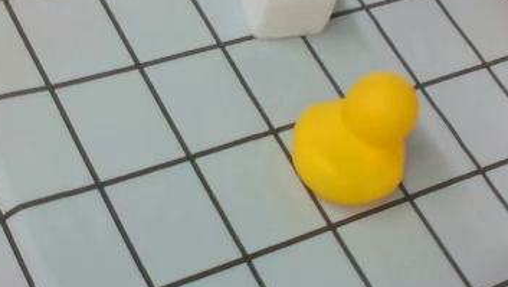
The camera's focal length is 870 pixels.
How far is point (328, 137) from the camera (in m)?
0.357
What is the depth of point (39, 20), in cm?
38.5
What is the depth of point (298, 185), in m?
0.372
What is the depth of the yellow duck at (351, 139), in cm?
35.2
